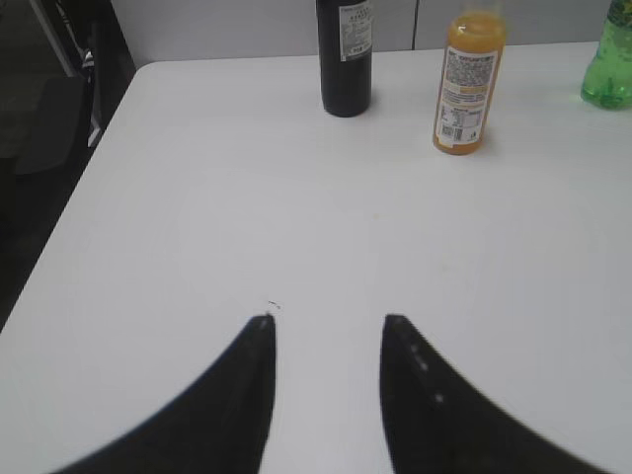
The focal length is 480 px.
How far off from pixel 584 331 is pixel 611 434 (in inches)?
2.99

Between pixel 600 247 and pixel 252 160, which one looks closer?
pixel 600 247

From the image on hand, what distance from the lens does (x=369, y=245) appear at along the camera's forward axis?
0.439m

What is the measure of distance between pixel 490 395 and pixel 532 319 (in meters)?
0.075

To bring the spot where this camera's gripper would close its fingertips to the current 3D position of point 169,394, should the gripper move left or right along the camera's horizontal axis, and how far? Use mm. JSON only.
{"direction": "left", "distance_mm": 111}

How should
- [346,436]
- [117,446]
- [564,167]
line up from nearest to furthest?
[117,446] → [346,436] → [564,167]

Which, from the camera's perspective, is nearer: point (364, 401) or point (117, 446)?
point (117, 446)

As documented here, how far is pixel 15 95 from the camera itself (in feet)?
6.467

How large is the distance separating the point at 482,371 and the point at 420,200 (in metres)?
0.179

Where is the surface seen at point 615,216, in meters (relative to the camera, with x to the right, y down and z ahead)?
(0.270, -0.006, 0.446)

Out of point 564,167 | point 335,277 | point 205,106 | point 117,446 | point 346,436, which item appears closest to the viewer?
point 117,446

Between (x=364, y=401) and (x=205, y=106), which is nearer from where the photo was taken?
(x=364, y=401)

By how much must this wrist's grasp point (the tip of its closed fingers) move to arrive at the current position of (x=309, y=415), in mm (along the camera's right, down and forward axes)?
(-9, 101, 219)

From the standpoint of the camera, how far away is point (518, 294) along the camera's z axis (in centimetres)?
39.4

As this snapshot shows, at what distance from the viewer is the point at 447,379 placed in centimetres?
8.7

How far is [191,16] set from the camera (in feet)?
2.063

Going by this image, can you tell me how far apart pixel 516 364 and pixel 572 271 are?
0.106m

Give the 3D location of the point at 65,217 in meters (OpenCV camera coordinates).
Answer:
(-0.246, -0.005, 0.474)

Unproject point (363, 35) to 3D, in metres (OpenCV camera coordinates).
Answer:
(0.046, -0.195, 0.504)

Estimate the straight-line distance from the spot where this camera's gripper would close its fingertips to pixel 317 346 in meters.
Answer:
0.261

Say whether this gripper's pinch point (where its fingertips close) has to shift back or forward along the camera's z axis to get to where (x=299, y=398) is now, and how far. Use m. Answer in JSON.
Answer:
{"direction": "forward", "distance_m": 0.227}

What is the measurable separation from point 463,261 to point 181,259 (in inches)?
9.83

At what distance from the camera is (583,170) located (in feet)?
1.611

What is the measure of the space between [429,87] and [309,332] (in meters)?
0.372

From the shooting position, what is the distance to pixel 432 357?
9.5cm

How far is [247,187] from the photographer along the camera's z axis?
1.633ft

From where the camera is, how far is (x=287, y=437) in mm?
329
